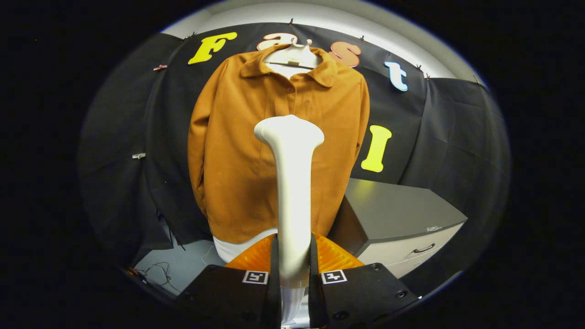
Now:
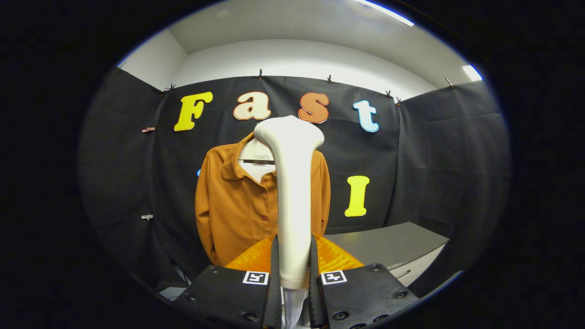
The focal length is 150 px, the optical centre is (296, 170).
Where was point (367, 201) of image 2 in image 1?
[386, 156]
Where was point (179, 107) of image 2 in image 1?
[198, 45]
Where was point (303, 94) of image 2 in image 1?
[334, 41]
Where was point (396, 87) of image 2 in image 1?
[425, 65]
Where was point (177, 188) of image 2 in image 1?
[178, 120]
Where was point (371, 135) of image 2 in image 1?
[400, 93]
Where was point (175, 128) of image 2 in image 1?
[190, 61]
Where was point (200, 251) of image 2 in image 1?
[191, 194]
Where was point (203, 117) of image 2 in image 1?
[222, 50]
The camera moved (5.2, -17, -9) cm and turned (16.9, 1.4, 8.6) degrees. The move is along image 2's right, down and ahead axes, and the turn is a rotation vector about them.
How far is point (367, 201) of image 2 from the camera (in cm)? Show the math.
Same point in image 1: (386, 156)
Lens distortion: too large to triangulate
Depth by eye ≈ 93.2 cm
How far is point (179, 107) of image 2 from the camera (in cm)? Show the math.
Same point in image 1: (198, 45)
Lens distortion: too large to triangulate
Depth by eye ≈ 75.9 cm
